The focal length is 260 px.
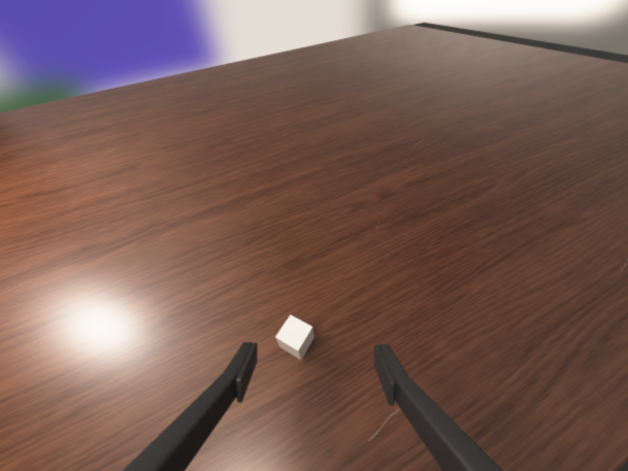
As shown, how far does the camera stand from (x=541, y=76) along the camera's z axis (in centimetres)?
61.3

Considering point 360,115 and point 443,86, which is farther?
point 443,86

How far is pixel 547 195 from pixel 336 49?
0.850m

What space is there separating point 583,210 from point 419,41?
0.862 meters

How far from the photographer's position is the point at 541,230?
0.302 metres

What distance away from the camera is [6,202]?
415mm

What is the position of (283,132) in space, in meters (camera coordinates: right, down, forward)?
(-0.061, -0.202, 0.515)

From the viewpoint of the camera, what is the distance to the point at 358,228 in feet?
1.062

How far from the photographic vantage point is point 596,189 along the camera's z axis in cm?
34.3

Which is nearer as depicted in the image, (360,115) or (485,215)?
(485,215)

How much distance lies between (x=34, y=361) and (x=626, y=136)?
816 mm

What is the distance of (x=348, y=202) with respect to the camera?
1.175 feet

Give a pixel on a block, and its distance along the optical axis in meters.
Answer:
(295,337), 0.213 meters

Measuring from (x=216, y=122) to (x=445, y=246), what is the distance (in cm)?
52.5

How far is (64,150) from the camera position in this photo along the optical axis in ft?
1.732

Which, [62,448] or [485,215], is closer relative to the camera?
[62,448]

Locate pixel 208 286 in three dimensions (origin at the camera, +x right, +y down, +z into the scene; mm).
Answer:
(-113, 54, 280)

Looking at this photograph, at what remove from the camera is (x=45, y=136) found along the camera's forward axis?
1.919 ft
